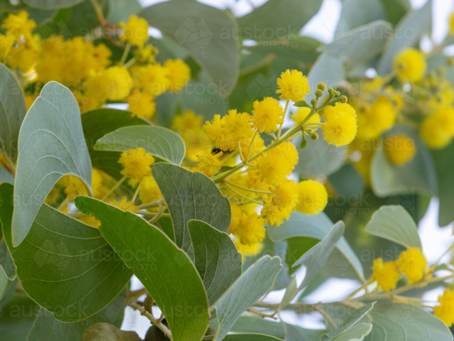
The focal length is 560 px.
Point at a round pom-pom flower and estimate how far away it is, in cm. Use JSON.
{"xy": [339, 124], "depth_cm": 11.4}
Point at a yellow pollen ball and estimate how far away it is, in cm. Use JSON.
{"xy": [277, 164], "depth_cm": 11.6}
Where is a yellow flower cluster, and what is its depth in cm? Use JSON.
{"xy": [76, 64], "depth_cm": 15.6}
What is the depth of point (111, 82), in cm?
15.0
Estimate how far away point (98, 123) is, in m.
0.14
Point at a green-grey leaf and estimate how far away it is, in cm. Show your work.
Pixel: (48, 154)
Edges: (16, 245), (67, 89)
Size in the image = sqrt((67 - 16)^2 + (245 - 89)^2) = 164 px
Real size ≈ 3.2 cm
Distance = focal length * real size / size in the image = 560 * 3.2 / 164 = 10.9 cm
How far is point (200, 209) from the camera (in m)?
0.12
